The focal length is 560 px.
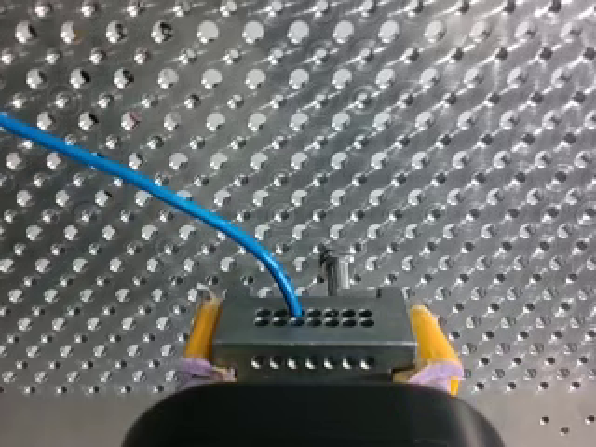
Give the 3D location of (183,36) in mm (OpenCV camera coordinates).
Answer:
(-51, -83, 253)

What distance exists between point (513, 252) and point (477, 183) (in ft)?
0.155

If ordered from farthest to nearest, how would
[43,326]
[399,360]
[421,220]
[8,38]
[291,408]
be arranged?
[43,326]
[421,220]
[8,38]
[399,360]
[291,408]

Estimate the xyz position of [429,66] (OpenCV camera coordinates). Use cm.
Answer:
(6.0, -7.2, 25.7)

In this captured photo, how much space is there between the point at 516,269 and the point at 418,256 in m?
0.055

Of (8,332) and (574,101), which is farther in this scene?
(8,332)

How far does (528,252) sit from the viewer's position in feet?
0.987

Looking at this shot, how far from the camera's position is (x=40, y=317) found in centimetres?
32.6

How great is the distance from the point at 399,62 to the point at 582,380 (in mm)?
230

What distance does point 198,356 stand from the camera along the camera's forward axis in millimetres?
114

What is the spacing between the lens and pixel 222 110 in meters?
0.268

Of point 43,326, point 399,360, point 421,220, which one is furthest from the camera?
point 43,326

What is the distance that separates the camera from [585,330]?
325mm

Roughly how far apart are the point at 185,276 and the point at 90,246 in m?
0.052

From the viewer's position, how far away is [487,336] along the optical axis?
0.330m

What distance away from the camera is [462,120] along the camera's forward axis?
0.881 ft

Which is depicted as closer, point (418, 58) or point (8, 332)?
point (418, 58)

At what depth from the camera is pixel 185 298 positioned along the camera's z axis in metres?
0.319

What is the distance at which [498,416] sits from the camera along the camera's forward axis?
1.170 feet

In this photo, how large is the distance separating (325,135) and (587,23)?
0.125 meters

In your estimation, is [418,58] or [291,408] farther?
[418,58]

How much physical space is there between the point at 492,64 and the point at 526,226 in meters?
0.090

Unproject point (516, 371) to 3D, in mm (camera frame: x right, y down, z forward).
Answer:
(134, 91, 340)
